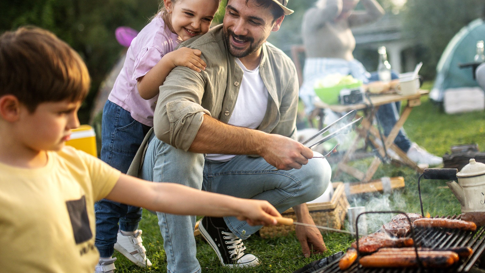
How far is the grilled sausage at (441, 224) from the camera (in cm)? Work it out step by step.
Endpoints: (414, 221), (476, 226)
True span ≈ 30.4 cm
Apparent span = √((476 - 414)² + (226 - 221)²) = 62 px
Focal length ≈ 420 px
Distance = focal length × true span / apparent span = 420 × 30.4 / 62 = 205.9 cm
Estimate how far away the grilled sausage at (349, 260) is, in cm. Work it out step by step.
Endpoints: (356, 249), (340, 269)
True span ≈ 10.5 cm
Apparent span = √((356 - 340)² + (269 - 249)²) = 26 px
Distance = focal length × true span / apparent span = 420 × 10.5 / 26 = 169.6 cm
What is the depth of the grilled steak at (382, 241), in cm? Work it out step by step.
Endpoints: (358, 246), (412, 238)
True span ≈ 24.2 cm
Apparent span = √((412 - 358)² + (246 - 238)²) = 55 px
Distance = focal length × true span / apparent span = 420 × 24.2 / 55 = 184.8 cm
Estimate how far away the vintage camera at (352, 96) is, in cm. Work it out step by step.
Endpoints: (339, 97), (363, 94)
True span ≈ 24.3 cm
Apparent span = √((363 - 339)² + (97 - 94)²) = 24 px
Distance = focal length × true span / apparent span = 420 × 24.3 / 24 = 425.2 cm
